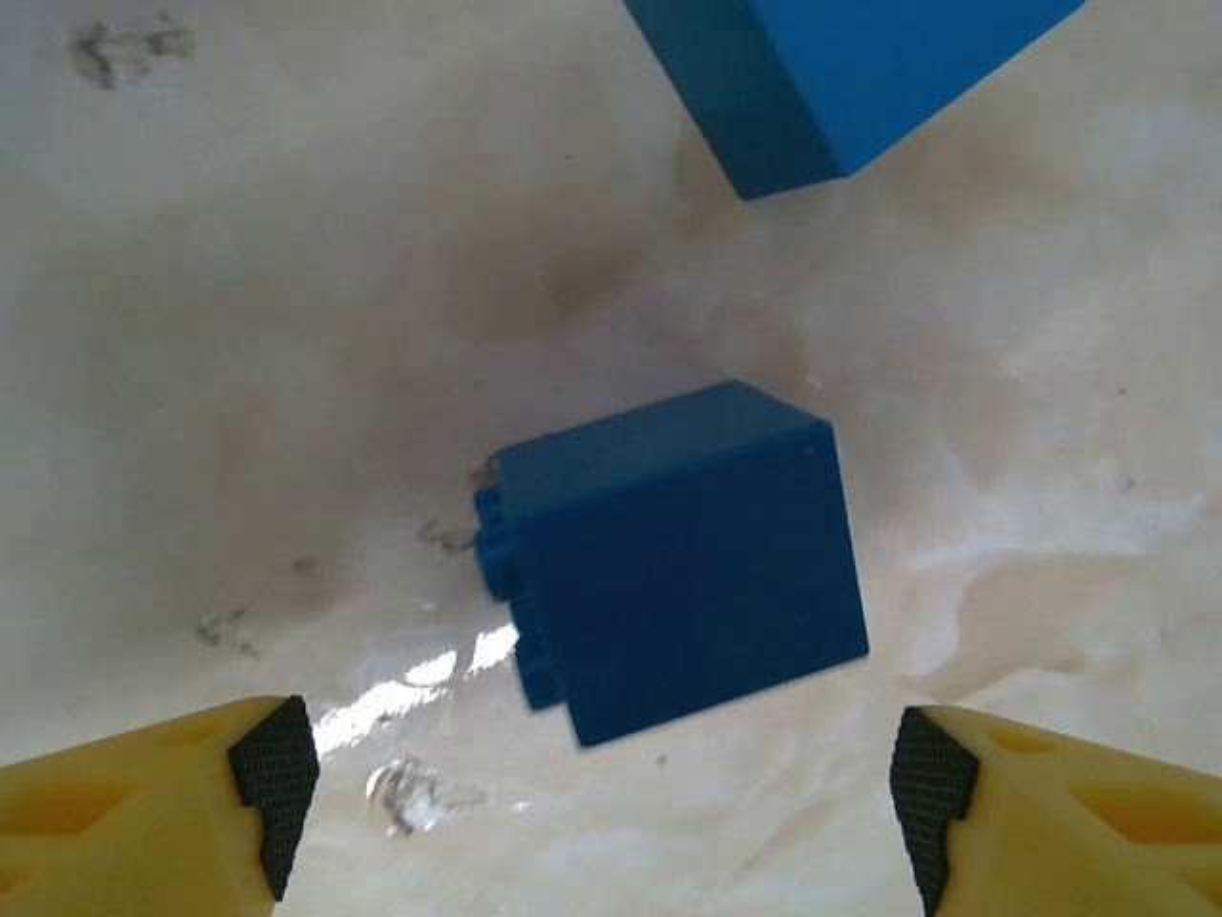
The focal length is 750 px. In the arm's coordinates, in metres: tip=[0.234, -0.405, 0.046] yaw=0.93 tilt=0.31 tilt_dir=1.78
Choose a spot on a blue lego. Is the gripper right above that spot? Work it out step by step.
Blue lego: pixel (663, 545)
Where the gripper would land: (604, 739)
Offset right in the image ≈ 0.005 m
Offset up in the image ≈ 0.026 m
Image right, in the arm's axes = (cos(yaw), sin(yaw)) = (cos(0.93), sin(0.93)) = (0.598, 0.802)
Image up, in the arm's axes = (-sin(yaw), cos(yaw)) = (-0.802, 0.598)
Move = offset right × image right + offset up × image up = 0.005 × (0.598, 0.802) + 0.026 × (-0.802, 0.598) = (-0.018, 0.020) m
Target = tip + move = (0.234, -0.405) + (-0.018, 0.020) = (0.216, -0.385) m
Length of the move = √((-0.018)² + 0.020²) = 0.027 m
Lined up (within 0.02 m)? 0.027 ≥ 0.02, so no
